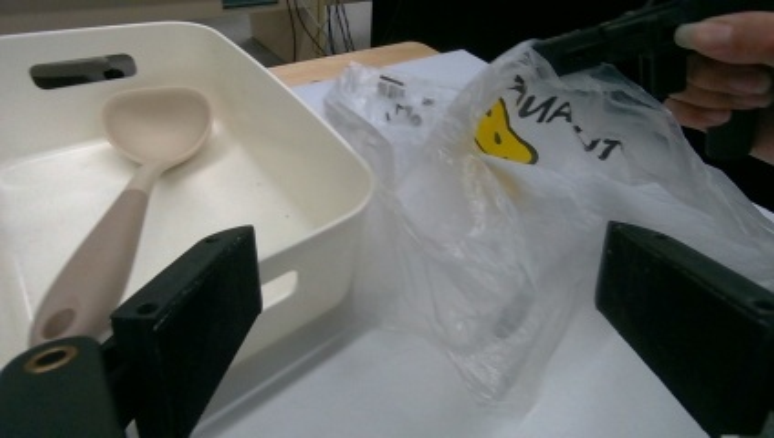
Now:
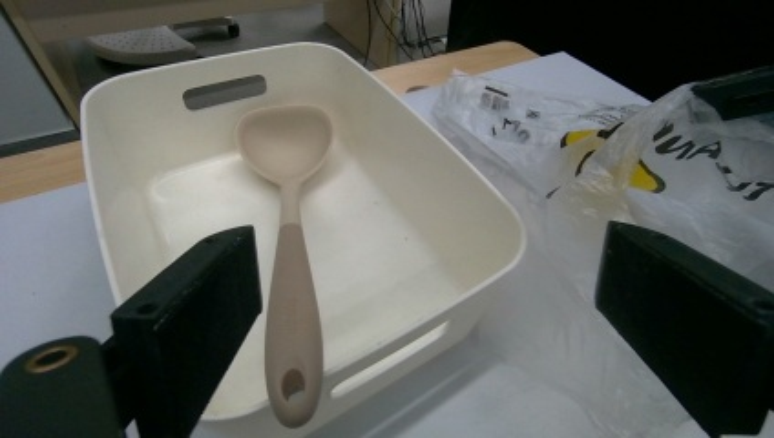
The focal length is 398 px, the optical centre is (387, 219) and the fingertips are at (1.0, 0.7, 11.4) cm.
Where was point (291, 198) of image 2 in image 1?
[145, 172]
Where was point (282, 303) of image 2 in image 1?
[83, 253]
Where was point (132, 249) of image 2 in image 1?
out of view
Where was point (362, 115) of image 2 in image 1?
[240, 95]
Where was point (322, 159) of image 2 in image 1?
[199, 141]
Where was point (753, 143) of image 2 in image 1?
[588, 97]
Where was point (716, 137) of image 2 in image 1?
[562, 96]
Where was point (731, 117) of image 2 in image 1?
[566, 72]
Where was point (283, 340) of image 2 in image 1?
[69, 282]
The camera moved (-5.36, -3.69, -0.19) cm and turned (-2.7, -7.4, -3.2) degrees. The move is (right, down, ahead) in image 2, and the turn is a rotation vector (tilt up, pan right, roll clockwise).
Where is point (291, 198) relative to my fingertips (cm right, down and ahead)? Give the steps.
Match in image 1: (145, 172)
Lens distortion: small
Without the rotation = (145, 172) rotated by (2.7, 7.4, 3.2) degrees = (212, 145)
Disparity in x = 212 - 291 = -79 px
Pixels from centre = 212 - 387 = -175 px
Depth = (focal length * move right - pixels from centre * move ahead) / disparity = (398 * (-5.36) - (-175) * (-0.19)) / (-79) = (-2133.28 - 33.25) / (-79) = -2166.53 / (-79) = 27.4 cm
Right of the camera = (x - centre x) * depth / focal length = (291 - 387) * 27.4 / 398 = -6.6 cm
Down from the camera = (y - centre y) * depth / focal length = (198 - 219) * 27.4 / 398 = -1.4 cm
From the fingertips = (right, down, depth) - fingertips = (-6.6, -1.4, 27.4) - (1.0, 0.7, 11.4) = (-7.6, -2.1, 16.0) cm
Between the fingers? no
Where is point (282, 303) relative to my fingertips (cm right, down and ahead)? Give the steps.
Match in image 1: (83, 253)
Lens distortion: small
Without the rotation = (83, 253) rotated by (2.7, 7.4, 3.2) degrees = (157, 218)
Disparity in x = 157 - 282 = -125 px
Pixels from centre = 157 - 387 = -230 px
Depth = (focal length * move right - pixels from centre * move ahead) / disparity = (398 * (-5.36) - (-230) * (-0.19)) / (-125) = (-2133.28 - 43.7) / (-125) = -2176.98 / (-125) = 17.4 cm
Right of the camera = (x - centre x) * depth / focal length = (282 - 387) * 17.4 / 398 = -4.6 cm
Down from the camera = (y - centre y) * depth / focal length = (303 - 219) * 17.4 / 398 = 3.7 cm
From the fingertips = (right, down, depth) - fingertips = (-4.6, 3.7, 17.4) - (1.0, 0.7, 11.4) = (-5.6, 3.0, 6.0) cm
Between the fingers? no
